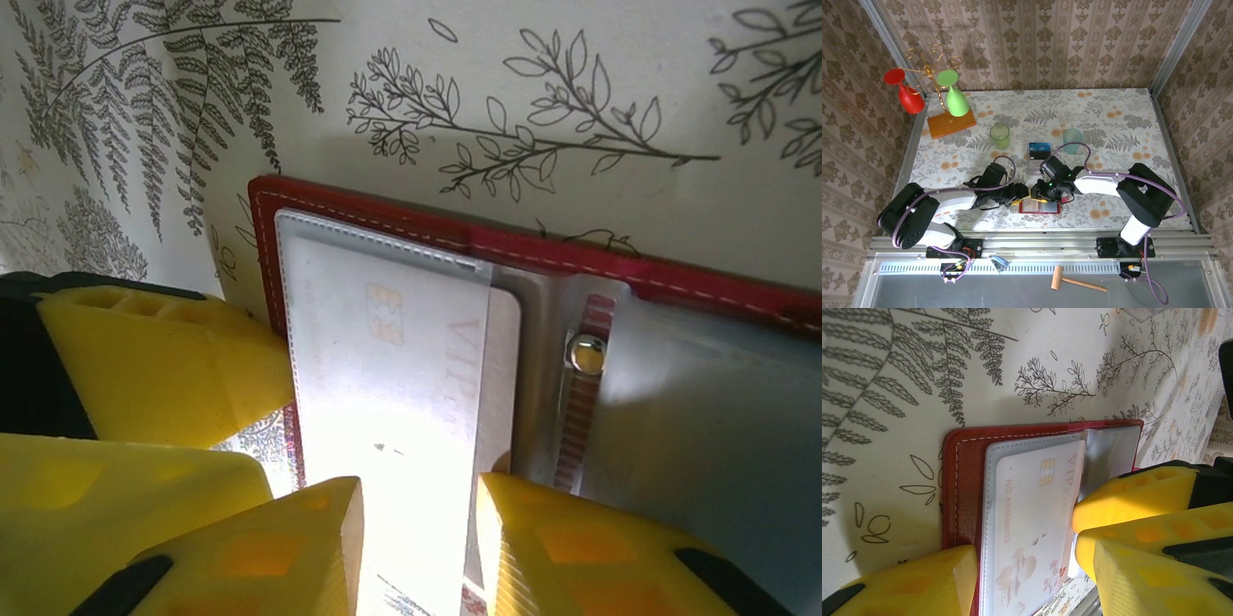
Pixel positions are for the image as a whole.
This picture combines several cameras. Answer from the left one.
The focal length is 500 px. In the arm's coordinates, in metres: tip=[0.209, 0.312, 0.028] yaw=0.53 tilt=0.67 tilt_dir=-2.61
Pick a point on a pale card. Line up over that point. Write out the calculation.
Pale card: at (387, 386)
Going straight down, the gripper lands at: (450, 468)
Offset right in the image ≈ -0.015 m
Offset up in the image ≈ 0.014 m
Image right, in the arm's axes = (cos(yaw), sin(yaw)) = (cos(0.53), sin(0.53)) = (0.863, 0.506)
Image up, in the arm's axes = (-sin(yaw), cos(yaw)) = (-0.506, 0.863)
Move = offset right * image right + offset up * image up = -0.015 * (0.863, 0.506) + 0.014 * (-0.506, 0.863) = (-0.020, 0.004) m
Goal = tip + move = (0.209, 0.312) + (-0.020, 0.004) = (0.189, 0.316) m
Distance to move = sqrt((-0.020)^2 + 0.004^2) = 0.02040 m
Lined up to begin with (within 0.02 m)? 0.02040 >= 0.02, so no
